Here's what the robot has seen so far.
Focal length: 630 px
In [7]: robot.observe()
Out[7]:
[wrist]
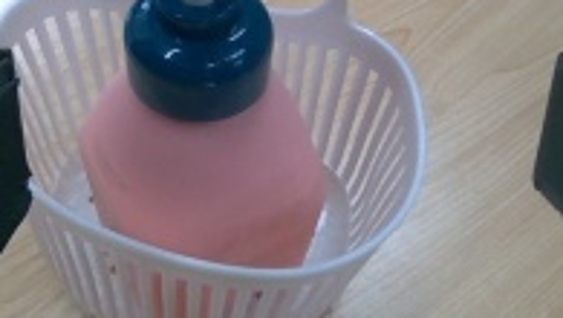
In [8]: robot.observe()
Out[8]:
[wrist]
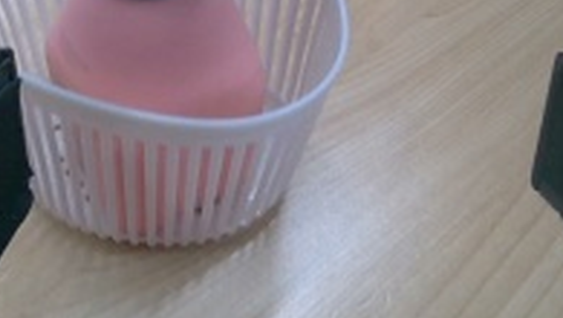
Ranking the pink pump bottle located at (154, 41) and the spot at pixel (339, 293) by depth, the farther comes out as the spot at pixel (339, 293).
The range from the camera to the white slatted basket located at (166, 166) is 199 millimeters.
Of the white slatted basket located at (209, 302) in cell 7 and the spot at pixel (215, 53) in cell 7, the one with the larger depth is the white slatted basket located at (209, 302) in cell 7.
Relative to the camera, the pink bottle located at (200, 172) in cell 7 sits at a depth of 163 millimeters.
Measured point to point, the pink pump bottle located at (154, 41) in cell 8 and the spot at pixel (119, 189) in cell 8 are 58 millimeters apart.
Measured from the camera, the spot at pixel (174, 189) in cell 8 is 211 millimeters away.
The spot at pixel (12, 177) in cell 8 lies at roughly 93 millimeters from the camera.
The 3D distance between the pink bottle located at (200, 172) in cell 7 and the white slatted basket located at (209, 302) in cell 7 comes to 41 millimeters.
